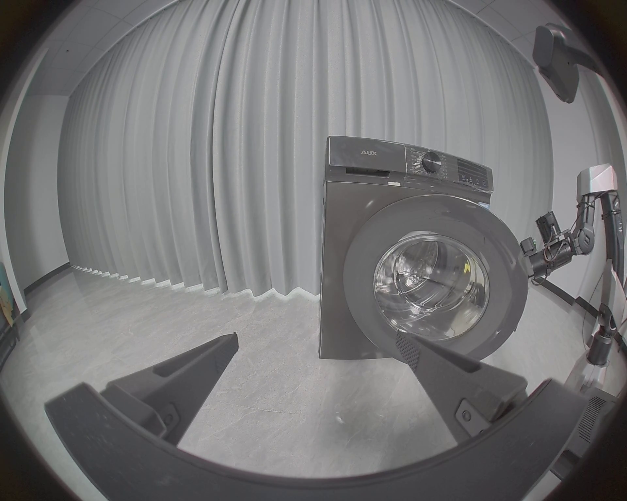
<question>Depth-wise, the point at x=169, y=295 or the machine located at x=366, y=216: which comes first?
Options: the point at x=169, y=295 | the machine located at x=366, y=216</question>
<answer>the machine located at x=366, y=216</answer>
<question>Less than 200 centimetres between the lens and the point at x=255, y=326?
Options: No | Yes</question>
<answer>Yes</answer>
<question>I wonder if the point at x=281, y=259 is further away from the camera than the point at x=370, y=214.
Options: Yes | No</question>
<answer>Yes</answer>
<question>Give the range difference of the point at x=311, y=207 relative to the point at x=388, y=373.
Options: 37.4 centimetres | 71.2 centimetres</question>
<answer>37.4 centimetres</answer>
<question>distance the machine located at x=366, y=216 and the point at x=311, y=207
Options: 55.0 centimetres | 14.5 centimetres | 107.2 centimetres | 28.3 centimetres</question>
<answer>55.0 centimetres</answer>
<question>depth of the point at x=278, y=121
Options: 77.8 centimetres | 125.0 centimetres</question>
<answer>77.8 centimetres</answer>
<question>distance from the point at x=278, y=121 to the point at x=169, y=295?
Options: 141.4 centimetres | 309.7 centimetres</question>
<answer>141.4 centimetres</answer>
